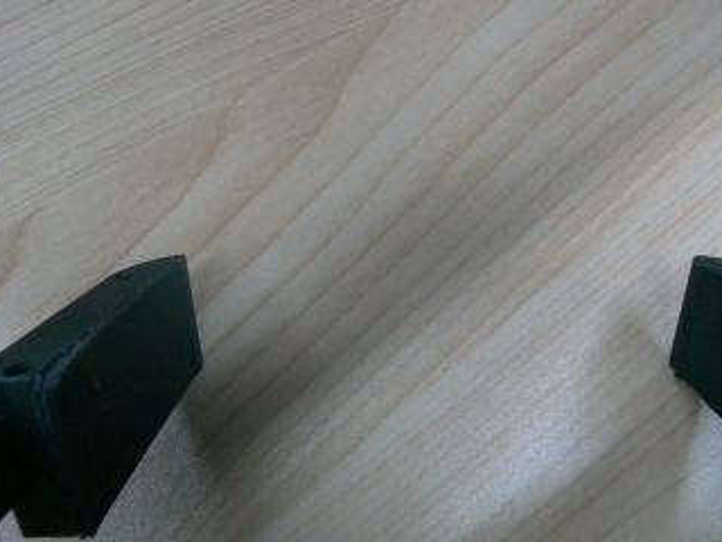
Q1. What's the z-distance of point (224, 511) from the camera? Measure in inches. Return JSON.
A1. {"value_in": 2.9}

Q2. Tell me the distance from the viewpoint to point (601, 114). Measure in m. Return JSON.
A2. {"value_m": 0.099}

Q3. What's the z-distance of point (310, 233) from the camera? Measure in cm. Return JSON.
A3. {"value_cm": 9.1}

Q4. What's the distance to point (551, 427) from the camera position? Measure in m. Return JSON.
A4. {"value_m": 0.075}

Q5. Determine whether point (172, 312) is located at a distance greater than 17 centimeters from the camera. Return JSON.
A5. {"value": false}

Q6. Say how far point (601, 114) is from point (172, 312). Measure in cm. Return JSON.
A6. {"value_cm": 9.1}

